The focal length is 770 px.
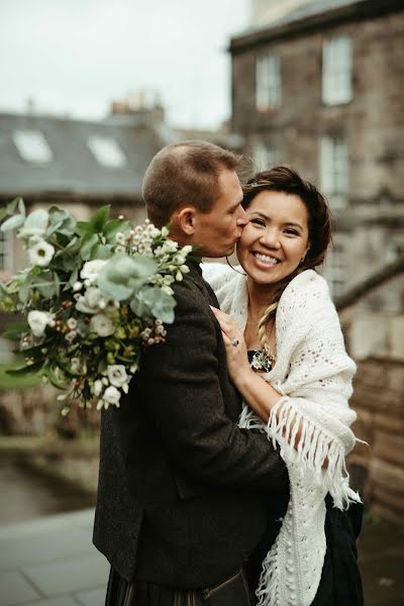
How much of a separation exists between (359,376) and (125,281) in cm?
378

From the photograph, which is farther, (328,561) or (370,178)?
(370,178)

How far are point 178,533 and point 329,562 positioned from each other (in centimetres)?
49

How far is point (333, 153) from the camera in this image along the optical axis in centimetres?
2125

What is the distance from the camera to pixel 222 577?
188 cm

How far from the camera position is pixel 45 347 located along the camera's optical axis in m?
1.62

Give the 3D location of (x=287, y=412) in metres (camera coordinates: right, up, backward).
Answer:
(0.21, -0.27, -1.91)

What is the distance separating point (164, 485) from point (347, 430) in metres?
0.49

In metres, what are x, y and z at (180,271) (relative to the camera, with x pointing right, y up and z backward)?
(-0.05, 0.07, -1.67)

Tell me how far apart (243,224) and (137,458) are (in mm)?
686

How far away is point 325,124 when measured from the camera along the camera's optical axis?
21.2 metres

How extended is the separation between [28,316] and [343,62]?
66.7ft

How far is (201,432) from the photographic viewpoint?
5.60ft

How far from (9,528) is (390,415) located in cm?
245

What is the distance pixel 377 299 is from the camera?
49.0 ft

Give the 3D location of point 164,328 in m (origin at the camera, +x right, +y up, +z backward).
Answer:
(-0.08, -0.06, -1.67)

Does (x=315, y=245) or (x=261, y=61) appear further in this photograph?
(x=261, y=61)

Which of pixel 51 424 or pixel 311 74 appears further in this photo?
pixel 311 74

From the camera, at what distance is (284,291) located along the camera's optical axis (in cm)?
212

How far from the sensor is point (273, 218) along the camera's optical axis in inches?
85.4

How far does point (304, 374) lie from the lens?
1.96 metres

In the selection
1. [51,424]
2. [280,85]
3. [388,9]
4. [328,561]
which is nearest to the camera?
[328,561]

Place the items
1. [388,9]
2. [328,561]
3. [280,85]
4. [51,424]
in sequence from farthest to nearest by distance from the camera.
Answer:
[280,85], [388,9], [51,424], [328,561]
